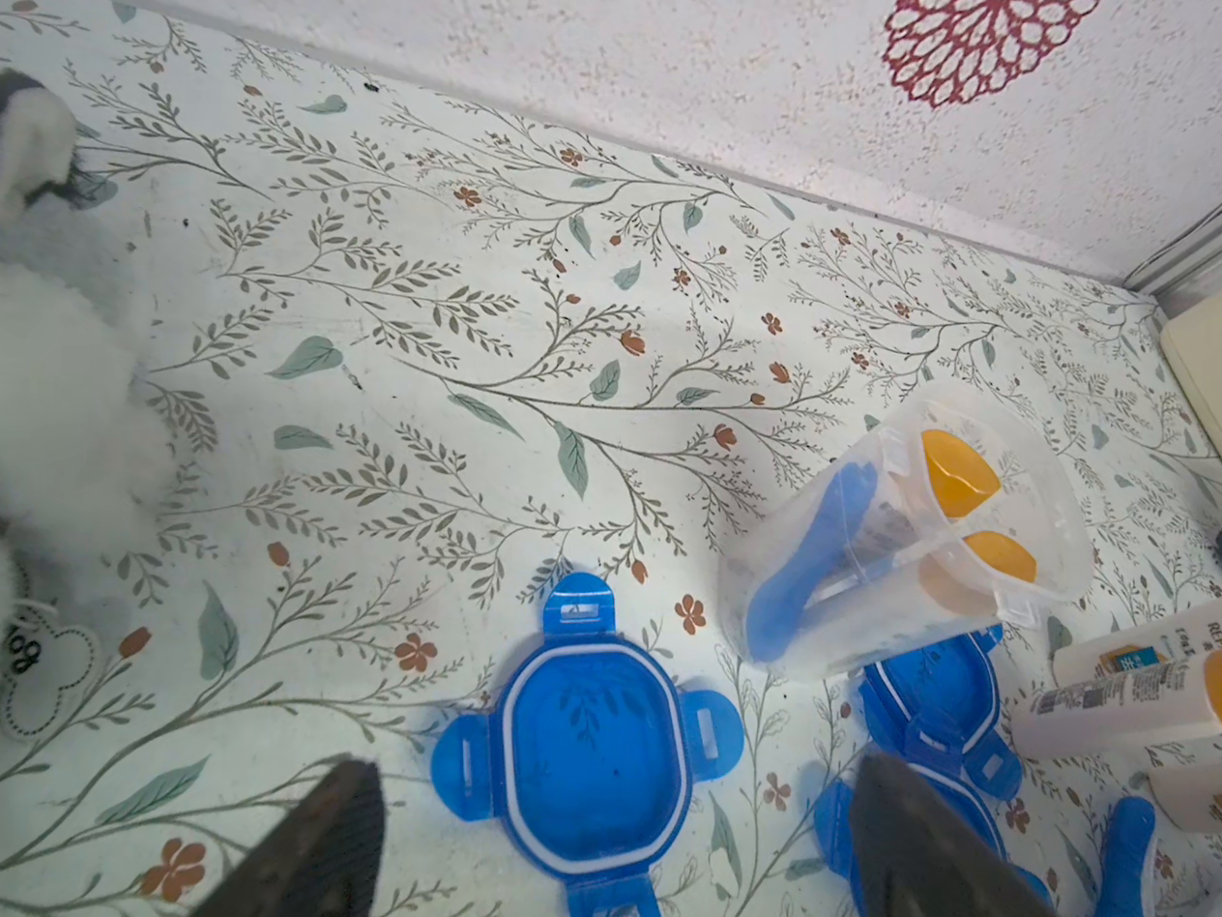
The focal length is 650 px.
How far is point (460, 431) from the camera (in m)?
0.302
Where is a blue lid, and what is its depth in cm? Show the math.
Position in the image: (586, 758)
Edges: (524, 853), (677, 690)
Size in the image = √((677 - 524)² + (853 - 690)²) = 224 px
Physical size ≈ 8.1 cm
Depth = focal length · physical size / size in the image = 650 · 8.1 / 224 = 23.5 cm
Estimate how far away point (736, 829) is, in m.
0.267
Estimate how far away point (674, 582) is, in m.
0.310
